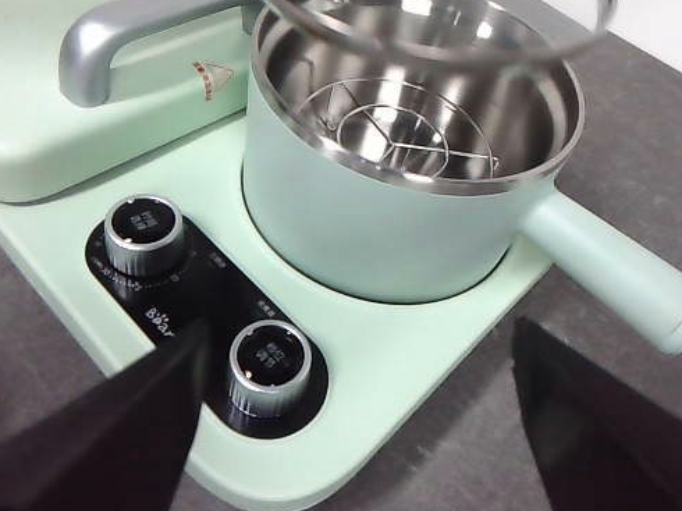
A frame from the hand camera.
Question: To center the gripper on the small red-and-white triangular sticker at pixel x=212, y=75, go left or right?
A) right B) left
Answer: B) left

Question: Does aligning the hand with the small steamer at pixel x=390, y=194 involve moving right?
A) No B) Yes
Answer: B) Yes

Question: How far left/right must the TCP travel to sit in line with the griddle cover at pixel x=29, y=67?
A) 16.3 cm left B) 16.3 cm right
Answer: A) 16.3 cm left

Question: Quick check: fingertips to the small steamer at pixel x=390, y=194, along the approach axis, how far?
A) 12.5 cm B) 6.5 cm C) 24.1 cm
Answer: A) 12.5 cm

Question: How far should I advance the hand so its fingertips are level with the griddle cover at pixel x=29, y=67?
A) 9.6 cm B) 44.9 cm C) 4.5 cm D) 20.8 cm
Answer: D) 20.8 cm

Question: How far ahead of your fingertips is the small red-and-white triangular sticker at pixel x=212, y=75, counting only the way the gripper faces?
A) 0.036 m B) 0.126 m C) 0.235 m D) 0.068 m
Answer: C) 0.235 m

